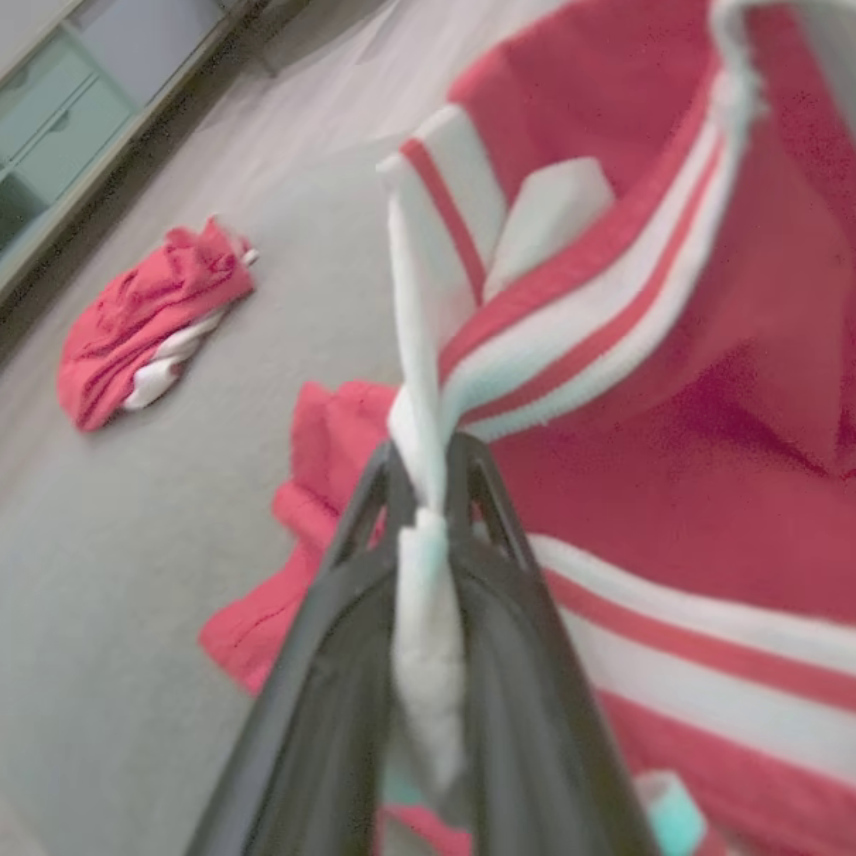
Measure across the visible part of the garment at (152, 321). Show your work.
Actual size ≈ 16.4 cm
Edges: (69, 413), (232, 233)
Size in pixels = √((232 - 69)² + (413 - 233)²) = 243 px
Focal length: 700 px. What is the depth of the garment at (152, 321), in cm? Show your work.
Distance from the camera = focal length · actual size / size in pixels = 700 · 16.4 / 243 = 47.2 cm
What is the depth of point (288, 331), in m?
0.40
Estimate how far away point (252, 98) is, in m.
2.20
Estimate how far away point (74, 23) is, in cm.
203.1
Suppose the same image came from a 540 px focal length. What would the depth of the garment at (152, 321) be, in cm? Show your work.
Distance from the camera = focal length · actual size / size in pixels = 540 · 16.4 / 243 = 36.4 cm
